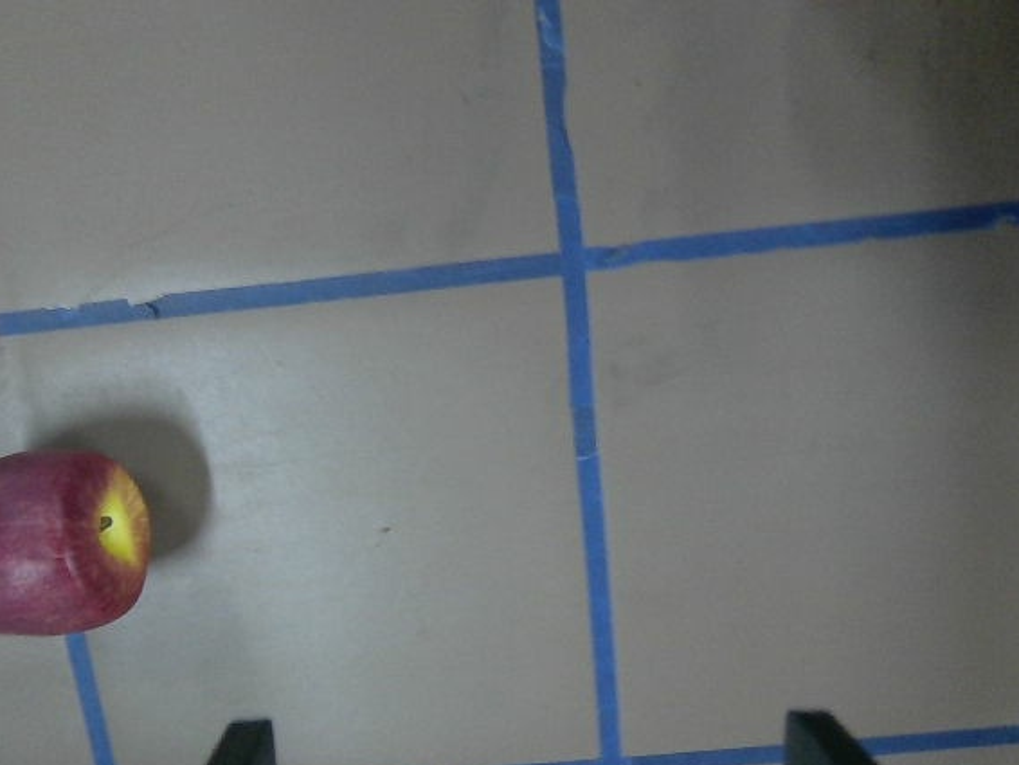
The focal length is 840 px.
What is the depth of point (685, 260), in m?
0.348
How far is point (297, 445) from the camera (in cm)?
37.2
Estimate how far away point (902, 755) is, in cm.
40.0
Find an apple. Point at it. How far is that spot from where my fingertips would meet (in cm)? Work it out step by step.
Where the fingertips would meet: at (524, 733), depth ≈ 16.0 cm
Apple: at (40, 535), depth ≈ 31.6 cm
Forward = object depth − fingertip depth = 31.6 − 16.0 = 15.6 cm
Right of the fingertips ≈ -17.1 cm
Down from the fingertips ≈ -1.9 cm
Distance = √(forward² + right² + down²) = √(15.6² + (-17.1)² + (-1.9)²) = 23.2 cm
